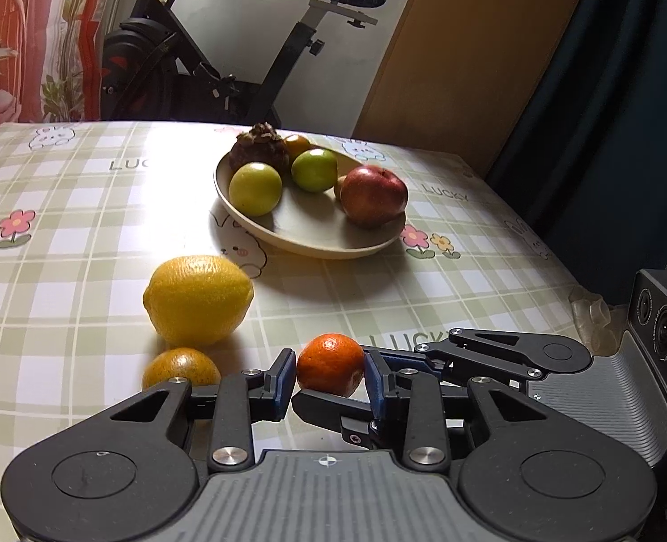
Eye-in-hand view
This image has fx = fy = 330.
**Depth estimate for the spot at (105, 112), please.
a) 366.7 cm b) 92.8 cm c) 184.4 cm d) 46.7 cm**
b)

**Depth estimate for the spot at (359, 202), please.
a) 30.3 cm b) 44.2 cm**
a)

**Depth estimate for the spot at (209, 505), please.
a) 4.4 cm b) 1.1 cm c) 0.6 cm d) 2.2 cm**
a)

**Depth estimate for the spot at (485, 52), please.
a) 32.4 cm b) 20.5 cm c) 51.1 cm**
c)

**Depth estimate for the spot at (95, 255), please.
a) 41.3 cm b) 156.8 cm c) 21.2 cm d) 80.5 cm**
c)

**Depth estimate for the spot at (370, 154), please.
a) 49.5 cm b) 31.1 cm c) 78.9 cm**
a)

